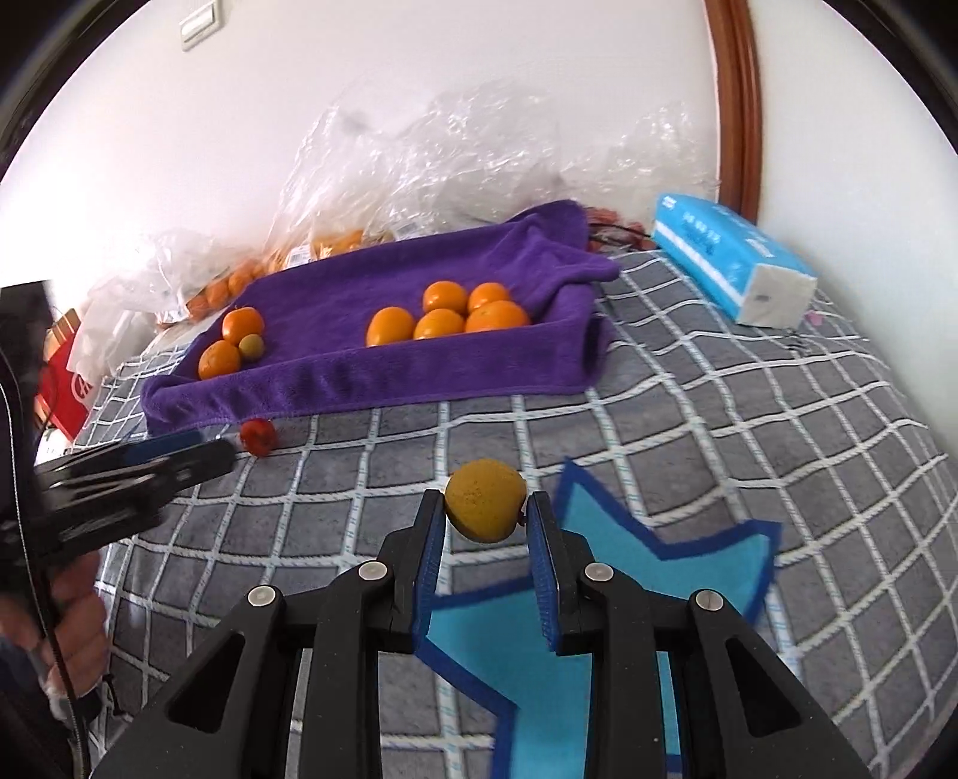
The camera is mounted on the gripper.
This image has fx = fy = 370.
Q: If the picture were flipped upside down, would the blue tissue pack be above the small red fruit at (258,435)?
A: no
Q: For someone opposite the camera, to bring the blue tissue pack closer to the small red fruit at (258,435), should I say move it to your right or left?
A: right
Q: To make the centring error on the small red fruit at (258,435) worse, should the camera be rotated left or right?
A: right
Q: If this photo were placed immediately to the right of another photo, would the blue tissue pack be closer to the join than to this photo's outer edge?
A: no
Q: After applying np.flipud to the image, which would appear higher, the blue tissue pack or the yellow-brown fruit at (485,500)?
A: the yellow-brown fruit
